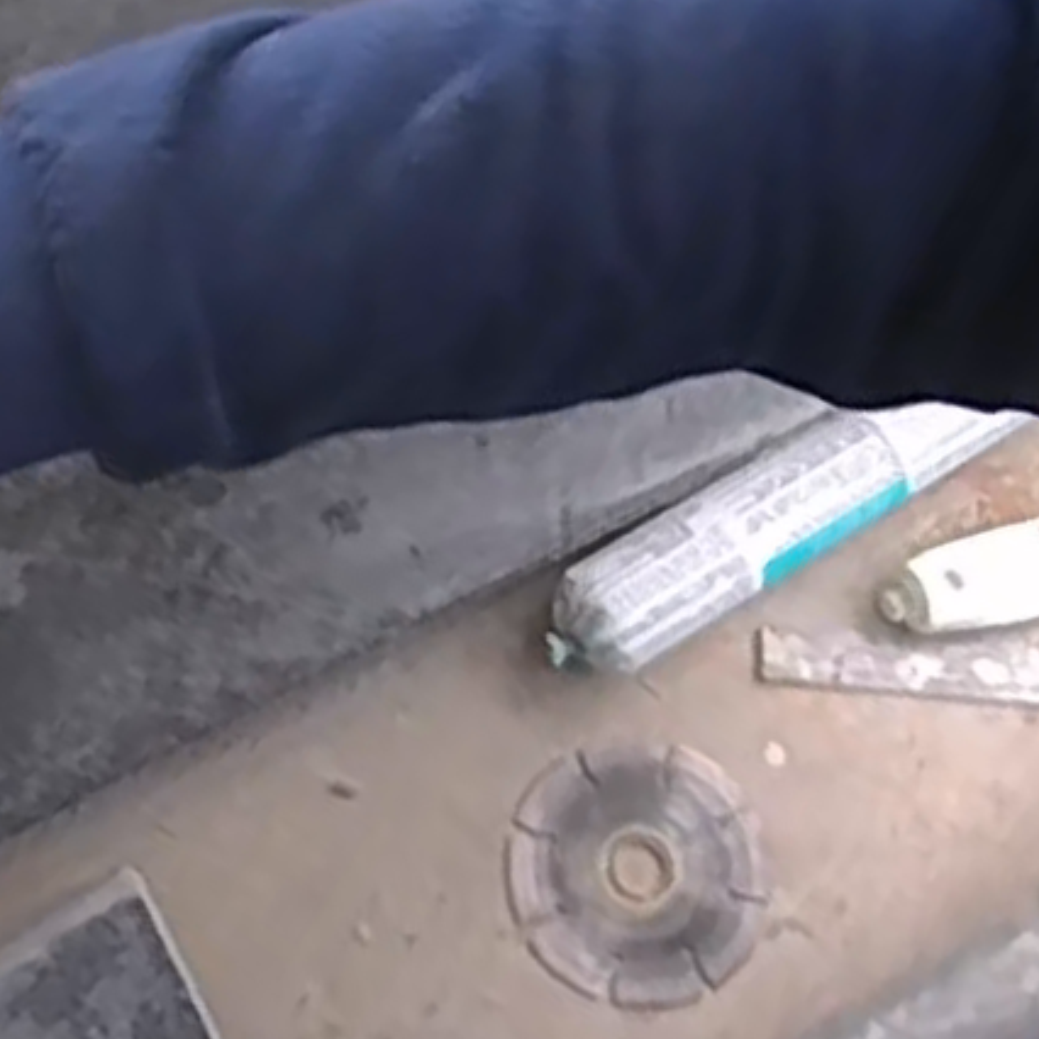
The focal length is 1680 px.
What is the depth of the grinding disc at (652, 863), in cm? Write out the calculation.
Opposite edges: (635, 746), (635, 1013)
Actual size ≈ 10.8 cm
Size in the image = 1013 − 746 = 267 px
Distance from the camera = focal length × actual size / size in the image = 1680 × 10.8 / 267 = 68.0 cm
